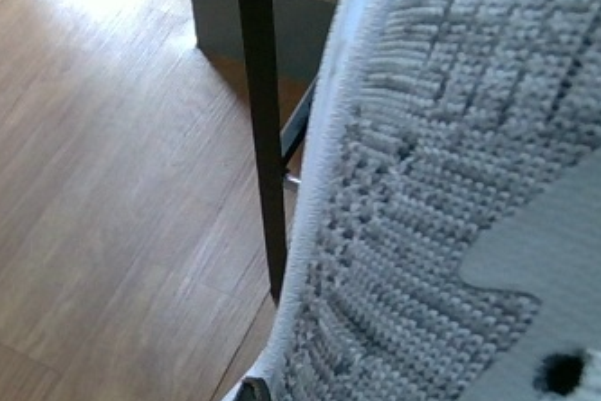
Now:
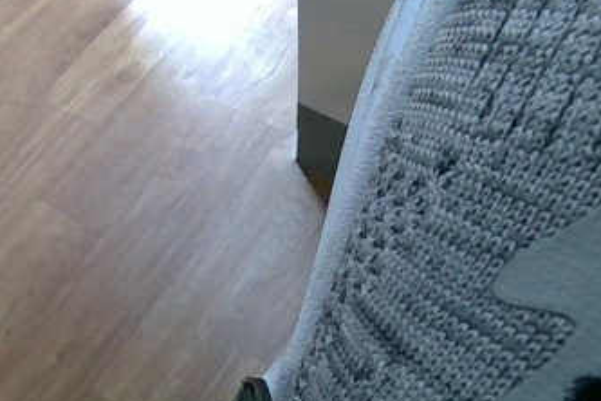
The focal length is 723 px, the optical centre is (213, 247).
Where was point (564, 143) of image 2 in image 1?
moved
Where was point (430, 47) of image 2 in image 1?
moved
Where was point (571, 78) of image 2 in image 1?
moved
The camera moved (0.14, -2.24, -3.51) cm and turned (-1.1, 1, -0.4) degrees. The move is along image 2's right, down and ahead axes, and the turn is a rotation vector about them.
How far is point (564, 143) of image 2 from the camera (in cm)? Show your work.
Match in image 1: it moved, so can't triangulate
Depth ≈ 6.6 cm
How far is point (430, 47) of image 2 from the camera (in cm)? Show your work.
Match in image 1: it moved, so can't triangulate
Depth ≈ 8.7 cm
